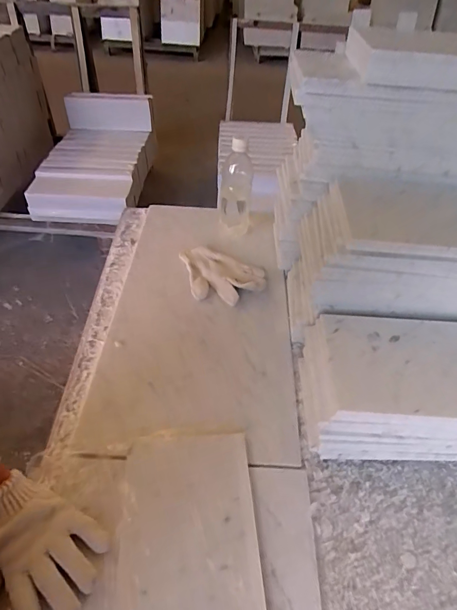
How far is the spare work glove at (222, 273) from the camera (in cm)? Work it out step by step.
Opposite edges: (179, 255), (265, 287)
True span ~ 17.5 cm
Span in the image = sqrt((265 - 179)**2 + (287 - 255)**2) = 92 px
Focal length ~ 400 px
Depth = focal length * true span / span in the image = 400 * 17.5 / 92 = 76.1 cm
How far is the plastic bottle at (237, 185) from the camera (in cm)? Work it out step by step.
Opposite edges: (239, 138), (231, 232)
True span ~ 18.8 cm
Span in the image = sqrt((239 - 231)**2 + (232 - 138)**2) = 94 px
Depth = focal length * true span / span in the image = 400 * 18.8 / 94 = 80.0 cm
